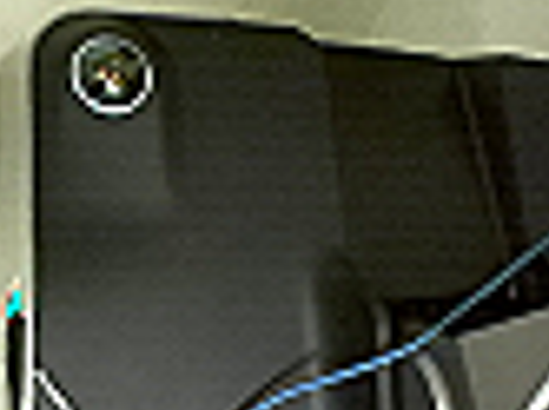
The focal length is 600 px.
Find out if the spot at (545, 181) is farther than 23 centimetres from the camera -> yes
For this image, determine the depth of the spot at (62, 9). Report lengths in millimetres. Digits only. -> 700
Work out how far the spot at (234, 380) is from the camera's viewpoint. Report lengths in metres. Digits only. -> 0.414
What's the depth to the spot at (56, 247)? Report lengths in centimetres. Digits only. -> 40.6
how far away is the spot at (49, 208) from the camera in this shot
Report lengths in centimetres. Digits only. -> 40.8
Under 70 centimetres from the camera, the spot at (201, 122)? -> yes
